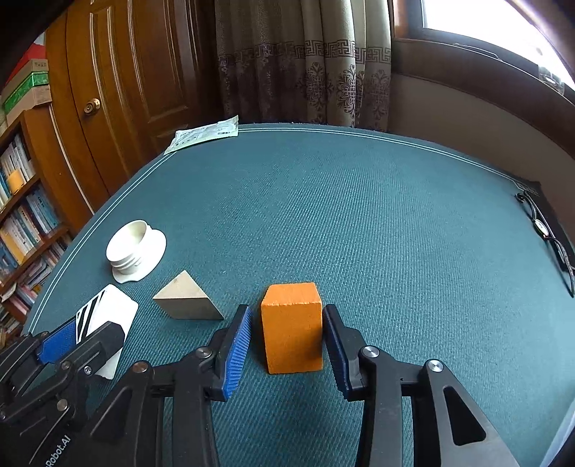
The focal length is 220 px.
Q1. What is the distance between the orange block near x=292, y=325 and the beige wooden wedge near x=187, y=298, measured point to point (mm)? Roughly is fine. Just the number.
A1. 58

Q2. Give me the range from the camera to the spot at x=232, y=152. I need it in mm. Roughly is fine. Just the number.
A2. 290

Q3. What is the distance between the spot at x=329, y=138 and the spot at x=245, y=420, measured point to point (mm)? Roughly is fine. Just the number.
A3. 340

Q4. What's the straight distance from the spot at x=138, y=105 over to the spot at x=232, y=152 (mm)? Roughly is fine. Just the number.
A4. 743

